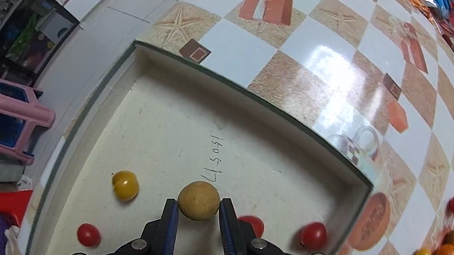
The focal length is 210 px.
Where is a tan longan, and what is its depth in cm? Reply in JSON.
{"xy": [198, 200], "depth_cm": 11.5}
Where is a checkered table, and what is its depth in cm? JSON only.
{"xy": [329, 67], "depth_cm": 14.4}
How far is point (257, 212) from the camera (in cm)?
13.8
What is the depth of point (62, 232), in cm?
17.4
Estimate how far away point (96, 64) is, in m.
0.924
